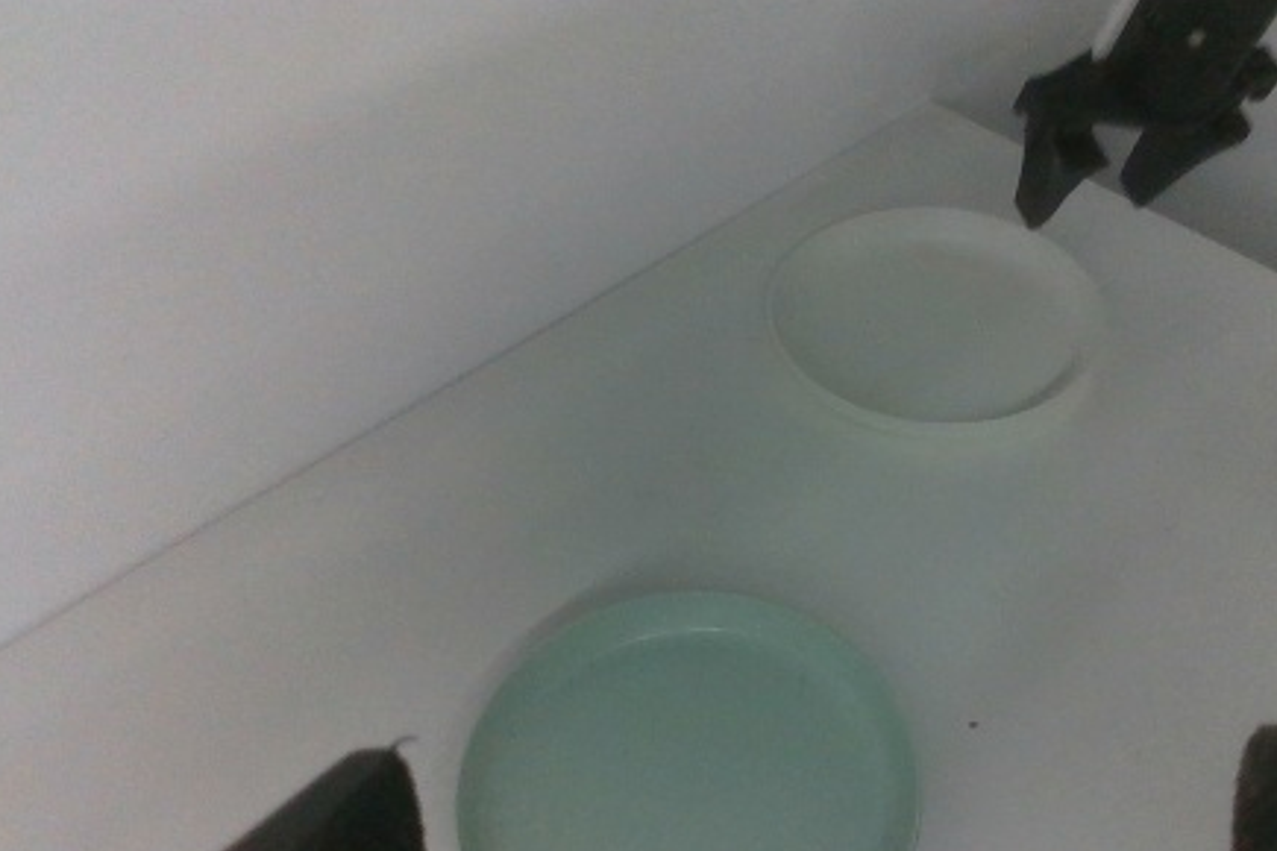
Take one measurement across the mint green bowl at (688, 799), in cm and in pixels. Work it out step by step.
True size ≈ 19.3 cm
Edges: (459, 802), (917, 802)
Apparent size = 917 - 459 = 458 px
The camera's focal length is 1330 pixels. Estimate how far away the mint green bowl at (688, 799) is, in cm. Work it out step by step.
Distance from the camera = focal length × true size / apparent size = 1330 × 19.3 / 458 = 56.0 cm
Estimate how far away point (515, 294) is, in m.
0.741
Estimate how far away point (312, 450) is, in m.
0.695
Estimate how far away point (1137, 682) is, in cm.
60.1
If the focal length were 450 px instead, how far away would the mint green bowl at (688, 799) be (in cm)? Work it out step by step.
Distance from the camera = focal length × true size / apparent size = 450 × 19.3 / 458 = 19.0 cm
